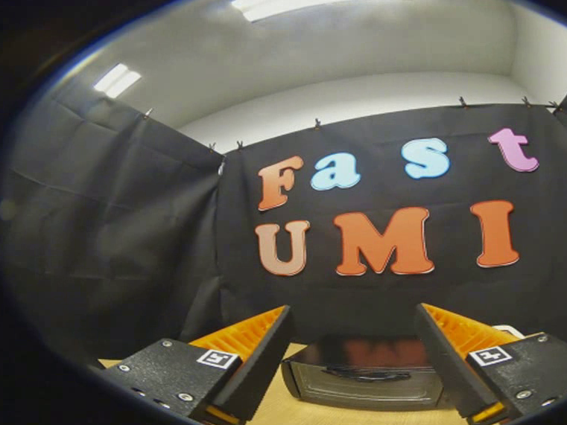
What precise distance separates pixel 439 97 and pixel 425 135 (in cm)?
142.2

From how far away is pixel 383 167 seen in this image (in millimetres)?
981

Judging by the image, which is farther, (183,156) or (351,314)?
(183,156)

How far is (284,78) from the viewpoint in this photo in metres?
2.355

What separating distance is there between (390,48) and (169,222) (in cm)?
257.3

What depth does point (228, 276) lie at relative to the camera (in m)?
1.359

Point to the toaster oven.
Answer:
(363, 382)

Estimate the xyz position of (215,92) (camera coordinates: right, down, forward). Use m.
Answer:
(-0.935, -1.630, 2.554)

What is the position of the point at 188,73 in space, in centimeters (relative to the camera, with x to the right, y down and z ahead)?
(-123.9, -177.9, 219.1)

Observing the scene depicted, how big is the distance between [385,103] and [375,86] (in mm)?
318

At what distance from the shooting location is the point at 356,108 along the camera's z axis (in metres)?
2.030

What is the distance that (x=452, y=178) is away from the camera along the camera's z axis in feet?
2.593

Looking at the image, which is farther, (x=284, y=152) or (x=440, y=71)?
(x=440, y=71)

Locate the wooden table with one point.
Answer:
[334, 423]

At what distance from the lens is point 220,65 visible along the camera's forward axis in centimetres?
214.6

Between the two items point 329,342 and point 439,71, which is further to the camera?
point 439,71

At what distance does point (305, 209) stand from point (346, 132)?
0.501 metres

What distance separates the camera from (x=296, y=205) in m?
1.192

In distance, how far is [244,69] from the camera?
7.297ft
